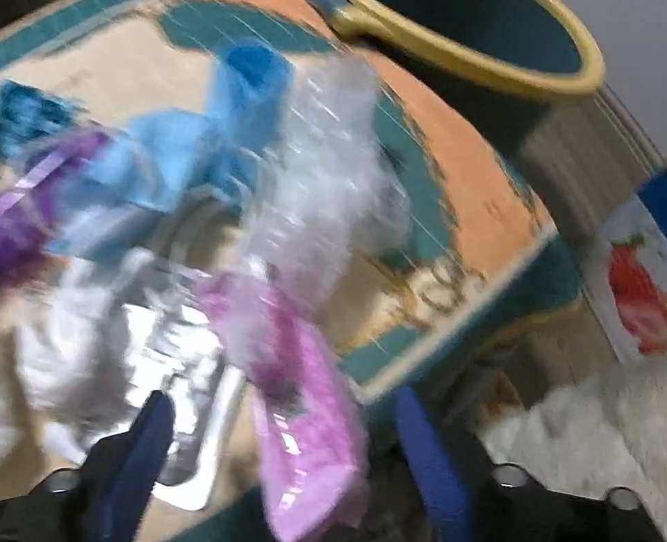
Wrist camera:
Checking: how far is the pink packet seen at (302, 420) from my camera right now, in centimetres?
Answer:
Estimated at 14 cm.
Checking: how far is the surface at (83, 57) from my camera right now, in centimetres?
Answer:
Estimated at 23 cm.
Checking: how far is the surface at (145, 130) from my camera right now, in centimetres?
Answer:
Estimated at 16 cm.
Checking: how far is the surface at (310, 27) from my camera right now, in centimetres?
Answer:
Estimated at 26 cm.
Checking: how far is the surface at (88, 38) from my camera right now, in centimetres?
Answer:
Estimated at 24 cm.
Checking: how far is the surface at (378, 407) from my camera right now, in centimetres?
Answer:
Estimated at 17 cm.
